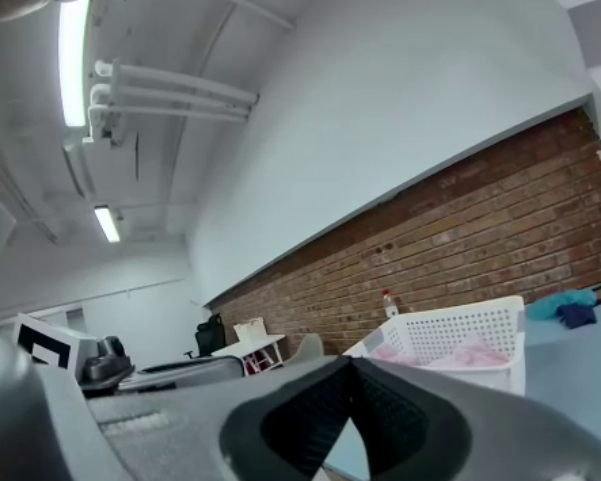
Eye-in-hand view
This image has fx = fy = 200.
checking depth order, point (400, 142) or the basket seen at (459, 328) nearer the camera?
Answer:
The basket seen at (459, 328)
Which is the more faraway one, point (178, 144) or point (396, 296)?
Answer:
Point (178, 144)
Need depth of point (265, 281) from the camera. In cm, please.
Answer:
210 cm
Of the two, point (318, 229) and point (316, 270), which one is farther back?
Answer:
Point (316, 270)
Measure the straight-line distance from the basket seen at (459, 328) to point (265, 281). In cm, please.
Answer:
188 cm
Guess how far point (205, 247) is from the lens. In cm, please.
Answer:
330 cm
